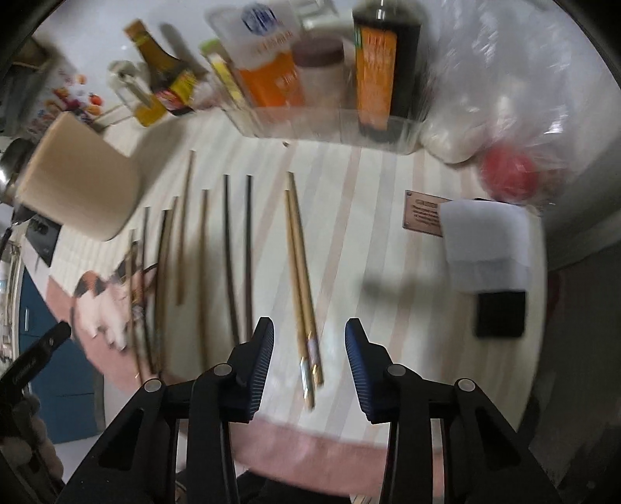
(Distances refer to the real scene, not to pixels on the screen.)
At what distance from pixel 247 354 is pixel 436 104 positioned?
0.256m

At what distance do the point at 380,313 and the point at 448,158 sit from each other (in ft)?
0.624

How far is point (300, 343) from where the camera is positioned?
212 millimetres

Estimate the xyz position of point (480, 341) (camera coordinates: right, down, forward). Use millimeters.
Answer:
(170, 77, 184)

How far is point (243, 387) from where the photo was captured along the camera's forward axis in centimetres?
6.9

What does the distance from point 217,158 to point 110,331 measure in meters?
0.298

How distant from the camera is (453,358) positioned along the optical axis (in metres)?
0.185

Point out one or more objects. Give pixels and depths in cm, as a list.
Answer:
- sauce bottles [388, 65]: 15.1 cm

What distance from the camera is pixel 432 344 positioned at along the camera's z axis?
193mm

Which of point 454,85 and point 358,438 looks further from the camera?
point 358,438

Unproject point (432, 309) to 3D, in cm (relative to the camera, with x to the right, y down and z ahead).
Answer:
(11.7, 4.3, 20.2)

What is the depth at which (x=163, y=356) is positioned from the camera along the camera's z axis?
22.8 cm

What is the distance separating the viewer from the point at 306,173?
0.860 feet

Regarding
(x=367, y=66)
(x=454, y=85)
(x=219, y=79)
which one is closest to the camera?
(x=454, y=85)

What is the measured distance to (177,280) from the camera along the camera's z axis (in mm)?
251

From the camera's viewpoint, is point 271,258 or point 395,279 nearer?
point 395,279

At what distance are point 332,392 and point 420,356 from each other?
0.289 ft

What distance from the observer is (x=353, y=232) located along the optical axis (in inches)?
9.22
